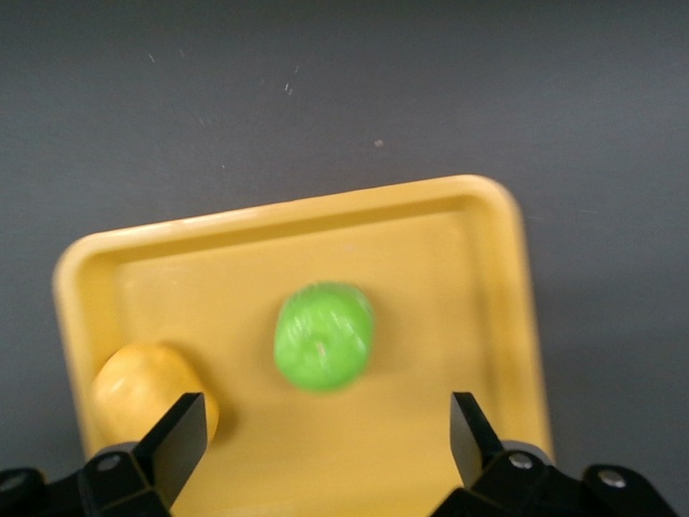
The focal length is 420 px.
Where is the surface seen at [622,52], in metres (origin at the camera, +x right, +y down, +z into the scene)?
(0.219, -0.165, 0.327)

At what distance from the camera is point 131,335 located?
32.9 cm

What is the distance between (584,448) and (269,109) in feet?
1.25

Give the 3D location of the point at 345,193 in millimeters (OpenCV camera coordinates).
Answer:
(-2, -49, 309)

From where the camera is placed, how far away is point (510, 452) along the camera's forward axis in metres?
0.11

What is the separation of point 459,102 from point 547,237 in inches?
5.08

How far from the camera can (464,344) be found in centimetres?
33.5

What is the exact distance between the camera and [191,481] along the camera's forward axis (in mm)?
337

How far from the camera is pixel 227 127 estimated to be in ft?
1.06

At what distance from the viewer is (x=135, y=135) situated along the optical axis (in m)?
0.32

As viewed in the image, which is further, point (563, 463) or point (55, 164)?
point (563, 463)

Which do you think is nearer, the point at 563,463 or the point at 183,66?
the point at 183,66

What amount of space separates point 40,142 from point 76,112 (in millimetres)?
37

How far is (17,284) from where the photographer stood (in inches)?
12.94

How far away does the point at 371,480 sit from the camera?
340 mm

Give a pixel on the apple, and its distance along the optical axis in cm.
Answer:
[322, 335], 25.1 cm

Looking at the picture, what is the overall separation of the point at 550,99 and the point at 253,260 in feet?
0.88
